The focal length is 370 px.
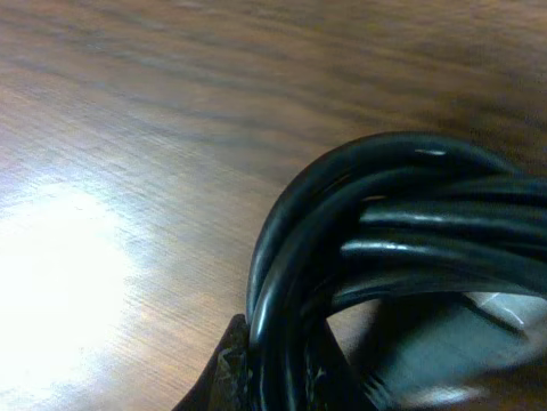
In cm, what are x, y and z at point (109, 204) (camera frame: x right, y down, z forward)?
(-5.2, 0.0, 11.9)

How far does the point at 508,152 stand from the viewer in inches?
3.32

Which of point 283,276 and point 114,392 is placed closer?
point 283,276

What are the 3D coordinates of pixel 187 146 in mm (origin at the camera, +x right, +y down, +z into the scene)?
(-25, -17, 108)

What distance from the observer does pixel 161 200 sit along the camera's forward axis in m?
0.114

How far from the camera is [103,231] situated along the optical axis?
0.122 meters

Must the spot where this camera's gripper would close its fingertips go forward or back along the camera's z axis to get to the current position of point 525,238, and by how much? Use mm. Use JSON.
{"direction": "back", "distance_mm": 17}

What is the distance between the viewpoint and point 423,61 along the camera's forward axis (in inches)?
3.39

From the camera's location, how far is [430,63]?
86 mm

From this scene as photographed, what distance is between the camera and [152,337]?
4.92 inches

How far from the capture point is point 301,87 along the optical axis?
0.312 ft

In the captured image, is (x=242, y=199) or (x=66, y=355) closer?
(x=242, y=199)

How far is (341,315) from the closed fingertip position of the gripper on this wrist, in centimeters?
1.8

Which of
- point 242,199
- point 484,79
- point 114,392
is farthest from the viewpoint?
point 114,392

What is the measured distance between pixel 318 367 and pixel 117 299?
84 mm

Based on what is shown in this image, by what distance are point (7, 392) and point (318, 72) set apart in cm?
17.0

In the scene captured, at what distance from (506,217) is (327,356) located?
5.0 centimetres

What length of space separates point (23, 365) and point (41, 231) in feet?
0.190

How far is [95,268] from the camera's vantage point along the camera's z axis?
126 millimetres

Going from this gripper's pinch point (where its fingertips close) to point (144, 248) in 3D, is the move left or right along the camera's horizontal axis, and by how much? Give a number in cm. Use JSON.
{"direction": "left", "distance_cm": 4.4}

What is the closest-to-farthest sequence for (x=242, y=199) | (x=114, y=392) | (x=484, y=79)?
(x=484, y=79)
(x=242, y=199)
(x=114, y=392)

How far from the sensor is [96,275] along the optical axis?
0.127 m

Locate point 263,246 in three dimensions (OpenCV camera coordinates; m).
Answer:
(-0.002, 0.010, 0.092)

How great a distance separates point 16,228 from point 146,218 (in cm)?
5.4

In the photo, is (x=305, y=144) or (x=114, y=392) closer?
(x=305, y=144)

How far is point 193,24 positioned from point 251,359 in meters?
0.085

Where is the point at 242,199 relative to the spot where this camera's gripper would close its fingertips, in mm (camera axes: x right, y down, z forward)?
(-12, -36, 11)
